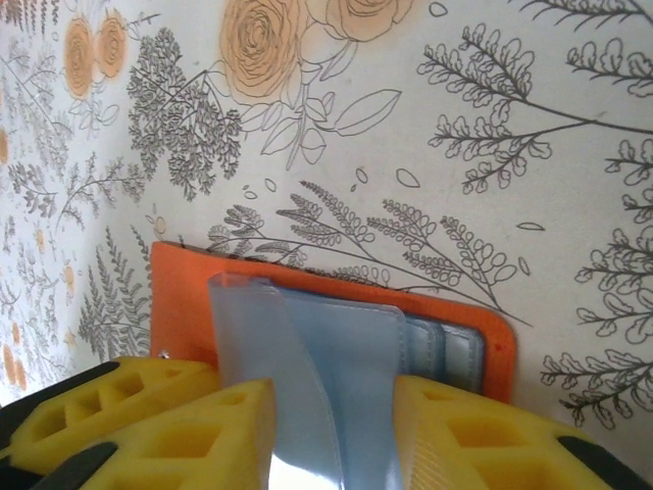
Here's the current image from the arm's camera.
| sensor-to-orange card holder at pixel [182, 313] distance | 16 cm |
